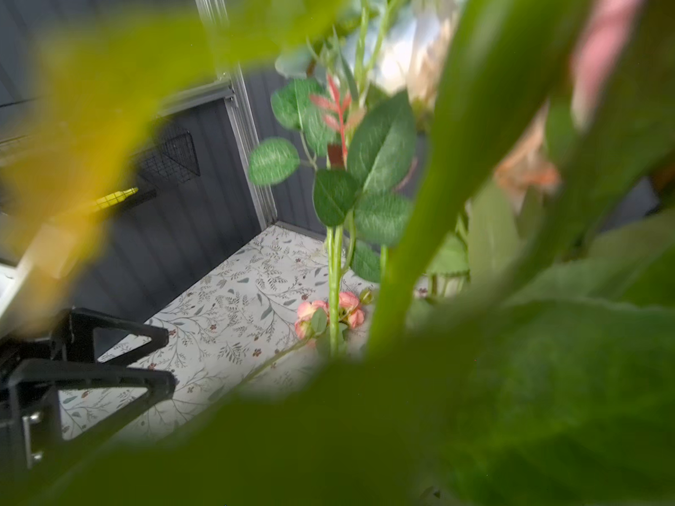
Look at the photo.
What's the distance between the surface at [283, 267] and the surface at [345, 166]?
approx 0.582 m
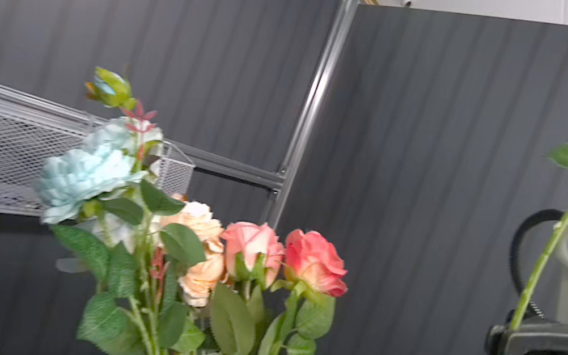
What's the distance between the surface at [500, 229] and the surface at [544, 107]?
approx 0.230 m
